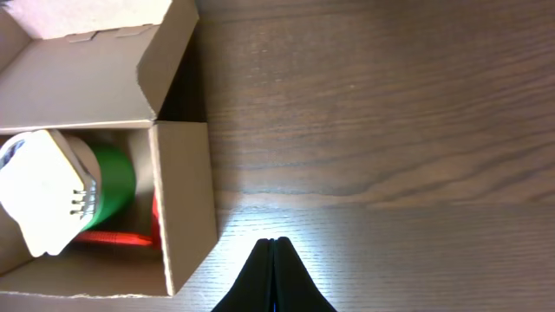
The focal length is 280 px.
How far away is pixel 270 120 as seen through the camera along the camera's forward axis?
288mm

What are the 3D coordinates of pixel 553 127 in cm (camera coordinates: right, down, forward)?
(24.9, -2.4, 25.0)

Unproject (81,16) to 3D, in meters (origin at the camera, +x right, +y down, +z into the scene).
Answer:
(-0.200, -0.143, 0.288)

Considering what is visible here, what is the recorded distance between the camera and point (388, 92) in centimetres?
26.8

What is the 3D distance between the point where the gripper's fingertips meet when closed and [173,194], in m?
0.15

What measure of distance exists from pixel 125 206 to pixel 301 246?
0.20m

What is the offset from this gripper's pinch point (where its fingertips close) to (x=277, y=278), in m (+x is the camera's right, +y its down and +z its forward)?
(0.001, -0.005, -0.028)

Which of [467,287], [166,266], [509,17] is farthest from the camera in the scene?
[467,287]

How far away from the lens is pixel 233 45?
11.24 inches

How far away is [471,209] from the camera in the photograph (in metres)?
0.27

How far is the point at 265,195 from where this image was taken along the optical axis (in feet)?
0.98

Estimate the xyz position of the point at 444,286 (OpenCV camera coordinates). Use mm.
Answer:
(170, 132, 279)

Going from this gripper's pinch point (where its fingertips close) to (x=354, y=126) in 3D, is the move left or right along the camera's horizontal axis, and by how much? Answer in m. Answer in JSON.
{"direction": "right", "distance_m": 0.078}

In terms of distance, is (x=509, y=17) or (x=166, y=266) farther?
(x=509, y=17)

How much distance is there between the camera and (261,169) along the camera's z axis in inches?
11.62

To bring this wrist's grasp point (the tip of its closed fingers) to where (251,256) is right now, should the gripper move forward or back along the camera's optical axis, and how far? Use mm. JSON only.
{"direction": "back", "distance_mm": 18}

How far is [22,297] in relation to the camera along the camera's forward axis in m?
0.36

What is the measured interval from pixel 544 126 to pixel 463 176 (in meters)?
0.08

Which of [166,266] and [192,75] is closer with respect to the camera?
[166,266]

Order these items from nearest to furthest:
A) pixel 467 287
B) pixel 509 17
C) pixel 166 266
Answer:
1. pixel 166 266
2. pixel 509 17
3. pixel 467 287

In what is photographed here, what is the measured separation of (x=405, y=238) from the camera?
0.28m

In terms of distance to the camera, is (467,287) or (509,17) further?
(467,287)

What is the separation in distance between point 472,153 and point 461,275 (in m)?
0.12

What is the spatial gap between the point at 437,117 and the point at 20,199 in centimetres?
36.4

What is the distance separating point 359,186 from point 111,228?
28.3 cm

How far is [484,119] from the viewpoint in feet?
0.84

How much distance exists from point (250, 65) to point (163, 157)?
0.435 ft
